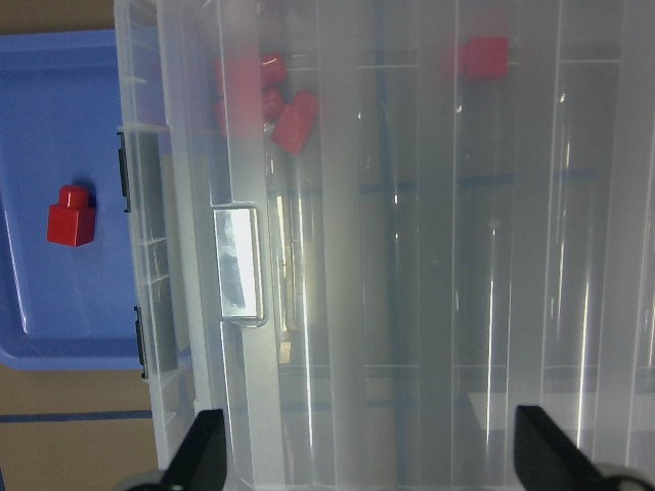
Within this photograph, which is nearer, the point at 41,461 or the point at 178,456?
the point at 178,456

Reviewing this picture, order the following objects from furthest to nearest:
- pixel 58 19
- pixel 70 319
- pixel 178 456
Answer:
pixel 70 319
pixel 58 19
pixel 178 456

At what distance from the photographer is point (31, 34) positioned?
1.453 ft

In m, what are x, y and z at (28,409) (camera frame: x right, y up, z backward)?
(-0.345, -0.185, -0.539)

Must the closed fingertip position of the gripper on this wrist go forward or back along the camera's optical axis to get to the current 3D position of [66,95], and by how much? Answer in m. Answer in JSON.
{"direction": "forward", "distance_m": 0.308}

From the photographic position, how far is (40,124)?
47.6 cm

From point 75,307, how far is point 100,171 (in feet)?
0.494

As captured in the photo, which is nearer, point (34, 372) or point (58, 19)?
point (58, 19)

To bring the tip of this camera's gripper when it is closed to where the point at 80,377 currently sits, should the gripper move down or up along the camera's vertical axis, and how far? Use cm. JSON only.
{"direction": "down", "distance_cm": 8.8}

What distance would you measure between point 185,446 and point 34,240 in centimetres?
47.2

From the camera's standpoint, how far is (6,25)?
457 millimetres

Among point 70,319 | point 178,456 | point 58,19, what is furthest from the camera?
point 70,319

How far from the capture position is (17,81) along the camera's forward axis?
18.42 inches

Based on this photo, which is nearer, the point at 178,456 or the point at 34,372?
the point at 178,456

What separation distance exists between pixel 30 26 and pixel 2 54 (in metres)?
0.039

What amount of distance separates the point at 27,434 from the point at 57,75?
403 millimetres

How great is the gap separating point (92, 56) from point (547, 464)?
0.494 meters

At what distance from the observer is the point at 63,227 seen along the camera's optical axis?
0.464 metres

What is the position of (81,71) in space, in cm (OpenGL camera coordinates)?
(-24.3, 17.2, -46.2)

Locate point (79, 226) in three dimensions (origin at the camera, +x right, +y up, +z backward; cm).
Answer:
(-24.7, 2.1, -46.7)

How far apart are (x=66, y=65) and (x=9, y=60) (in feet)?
0.167

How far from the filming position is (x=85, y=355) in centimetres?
50.3

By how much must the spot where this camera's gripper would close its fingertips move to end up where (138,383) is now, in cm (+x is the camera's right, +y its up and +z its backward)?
(-22.4, -9.3, -36.4)

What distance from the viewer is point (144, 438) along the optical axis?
1.769ft

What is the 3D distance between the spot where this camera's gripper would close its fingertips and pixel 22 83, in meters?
0.494

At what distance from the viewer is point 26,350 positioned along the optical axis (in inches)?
20.10

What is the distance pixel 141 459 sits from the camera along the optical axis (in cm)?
54.5
